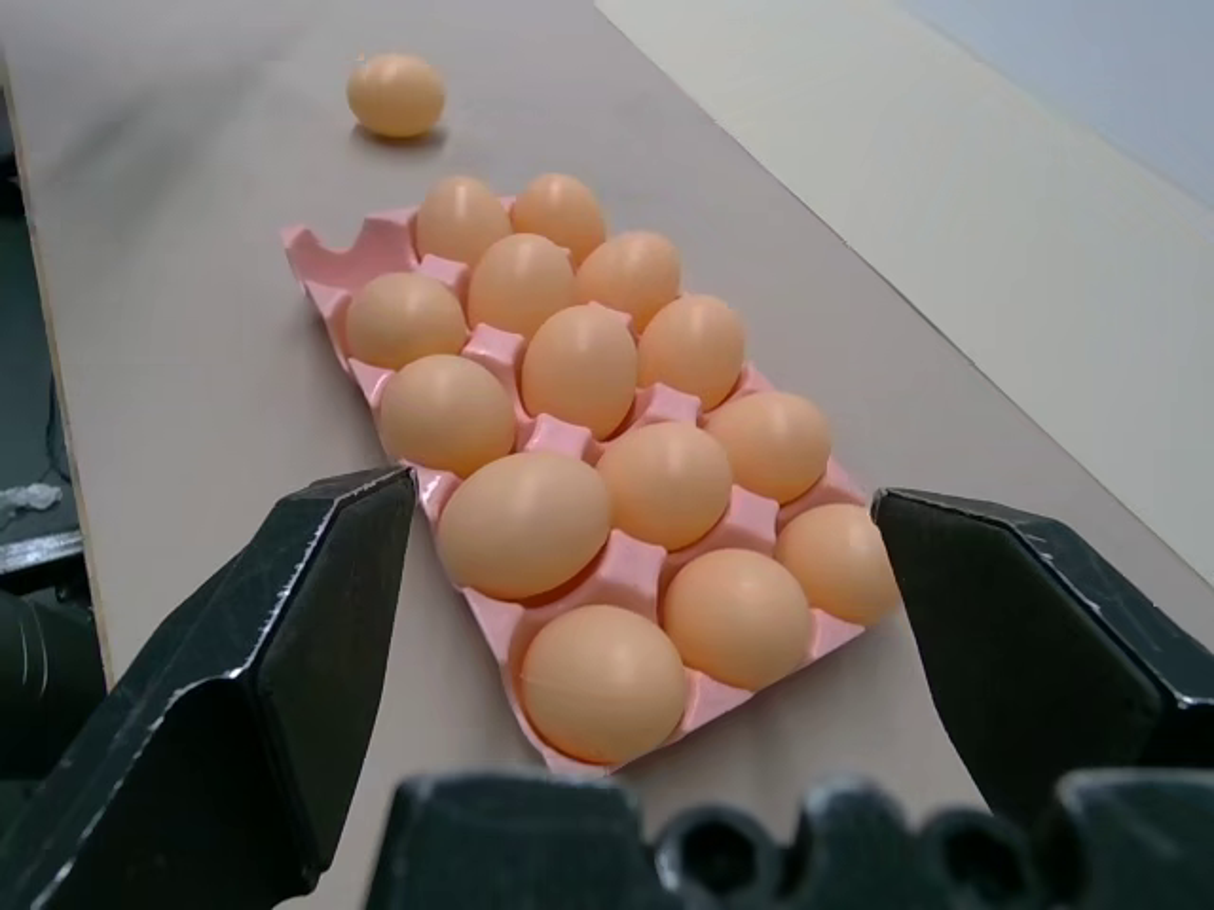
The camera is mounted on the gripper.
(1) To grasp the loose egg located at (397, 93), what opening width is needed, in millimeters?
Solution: Somewhere near 48 millimeters.
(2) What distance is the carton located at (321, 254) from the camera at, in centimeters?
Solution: 28.6 centimeters.
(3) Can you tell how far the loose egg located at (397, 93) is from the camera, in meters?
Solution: Its depth is about 0.371 meters.
